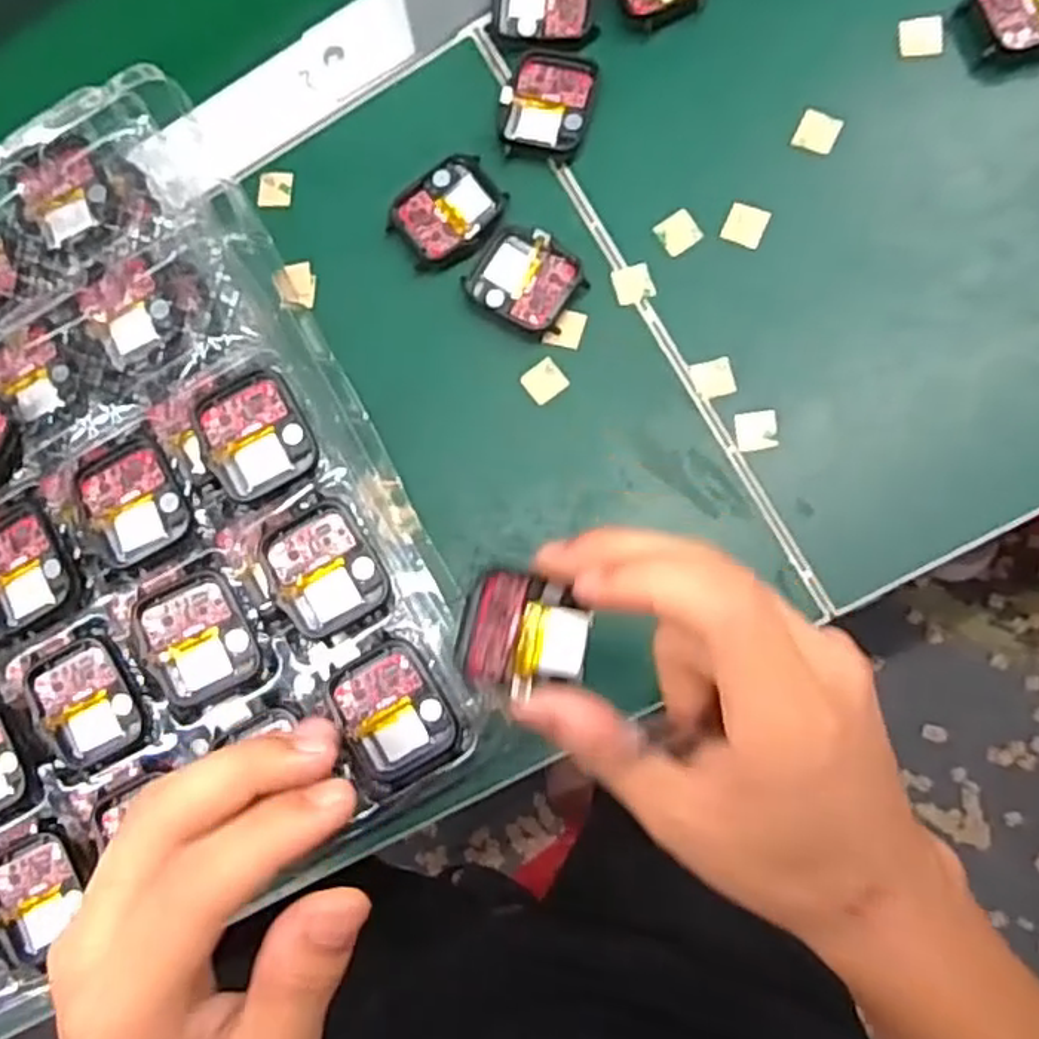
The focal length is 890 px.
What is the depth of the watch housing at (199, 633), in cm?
31.9
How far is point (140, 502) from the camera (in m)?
0.325
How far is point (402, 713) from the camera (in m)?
0.308
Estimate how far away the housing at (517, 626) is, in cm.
27.9
